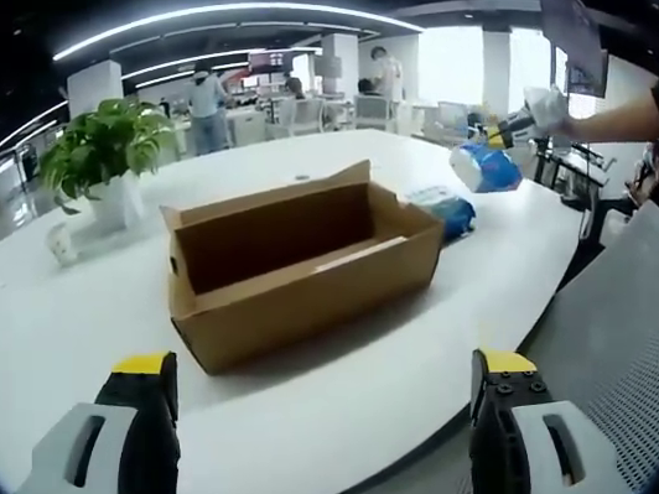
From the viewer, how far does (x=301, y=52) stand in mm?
5420

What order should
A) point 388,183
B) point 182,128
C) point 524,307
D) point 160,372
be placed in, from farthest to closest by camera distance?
point 182,128, point 388,183, point 524,307, point 160,372

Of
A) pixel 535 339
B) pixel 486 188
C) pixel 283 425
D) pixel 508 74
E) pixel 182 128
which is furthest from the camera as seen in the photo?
pixel 508 74

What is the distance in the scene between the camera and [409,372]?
0.740 feet

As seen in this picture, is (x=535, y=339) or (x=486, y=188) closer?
(x=535, y=339)

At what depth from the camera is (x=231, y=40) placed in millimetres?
4273

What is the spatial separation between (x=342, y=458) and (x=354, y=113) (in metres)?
3.376

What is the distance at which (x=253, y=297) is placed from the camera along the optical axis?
0.646 ft

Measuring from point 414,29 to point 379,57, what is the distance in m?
3.103

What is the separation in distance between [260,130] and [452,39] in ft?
14.802

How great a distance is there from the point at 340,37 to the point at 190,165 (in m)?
6.299

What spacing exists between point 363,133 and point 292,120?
1802 millimetres

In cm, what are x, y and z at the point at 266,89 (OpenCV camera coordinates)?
(-84.7, -216.8, 308.1)

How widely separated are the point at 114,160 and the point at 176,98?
21.707 feet

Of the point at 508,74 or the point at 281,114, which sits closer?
the point at 281,114

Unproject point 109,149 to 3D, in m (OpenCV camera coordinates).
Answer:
(-0.445, -0.198, 0.364)

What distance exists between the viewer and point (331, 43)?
4.991 metres

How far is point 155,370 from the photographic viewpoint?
76 mm

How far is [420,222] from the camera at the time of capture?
0.318m

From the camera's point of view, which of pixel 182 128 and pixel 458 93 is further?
pixel 458 93

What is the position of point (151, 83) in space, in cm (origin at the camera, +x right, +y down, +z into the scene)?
(-431.8, -400.0, 437.3)

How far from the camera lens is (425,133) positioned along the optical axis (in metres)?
3.936

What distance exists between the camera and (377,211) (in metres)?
0.389
